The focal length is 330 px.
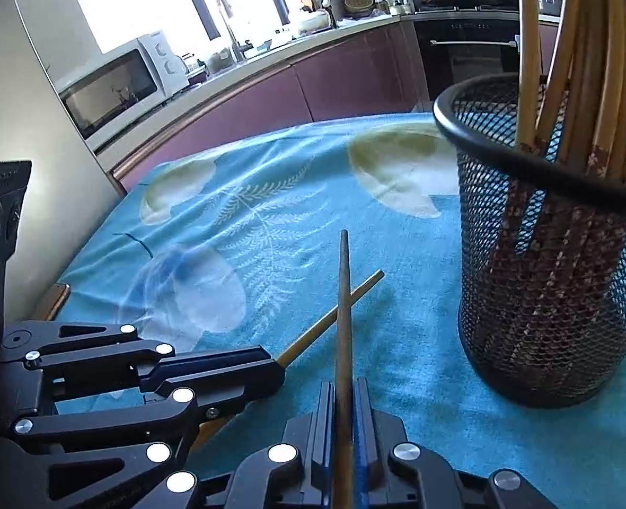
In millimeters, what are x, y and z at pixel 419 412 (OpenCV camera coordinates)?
(41, 60, 109)

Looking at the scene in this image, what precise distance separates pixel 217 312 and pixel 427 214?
143mm

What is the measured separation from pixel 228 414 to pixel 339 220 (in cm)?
14.4

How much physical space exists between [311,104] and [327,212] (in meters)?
1.044

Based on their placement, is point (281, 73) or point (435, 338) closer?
point (435, 338)

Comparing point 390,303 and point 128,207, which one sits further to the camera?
point 128,207

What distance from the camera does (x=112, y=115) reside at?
0.715 meters

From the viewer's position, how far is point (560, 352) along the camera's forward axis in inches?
3.02

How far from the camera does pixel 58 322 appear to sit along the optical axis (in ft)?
0.921

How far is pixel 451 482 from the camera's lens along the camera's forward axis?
0.056 meters

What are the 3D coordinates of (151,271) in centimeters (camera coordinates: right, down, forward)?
(-14.2, 1.0, 26.3)

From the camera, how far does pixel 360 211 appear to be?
0.218 metres

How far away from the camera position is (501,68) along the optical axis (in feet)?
5.398

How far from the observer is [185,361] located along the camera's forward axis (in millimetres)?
122

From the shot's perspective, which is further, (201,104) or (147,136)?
(201,104)

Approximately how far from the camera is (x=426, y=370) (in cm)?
12.0

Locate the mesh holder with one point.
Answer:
(580, 282)

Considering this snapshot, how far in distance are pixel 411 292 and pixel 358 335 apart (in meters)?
0.034
